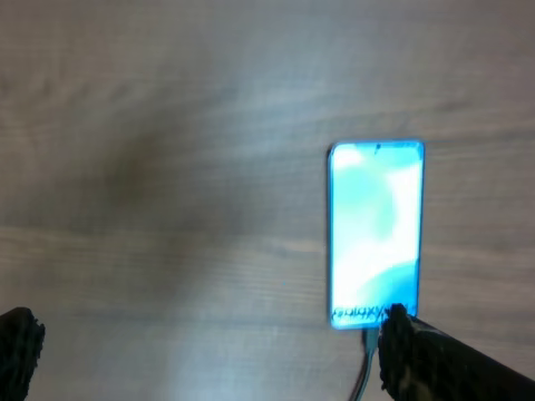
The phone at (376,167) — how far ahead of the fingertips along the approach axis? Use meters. 0.199 m.
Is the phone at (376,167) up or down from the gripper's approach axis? Down.
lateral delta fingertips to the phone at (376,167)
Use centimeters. Right 12.8 cm.
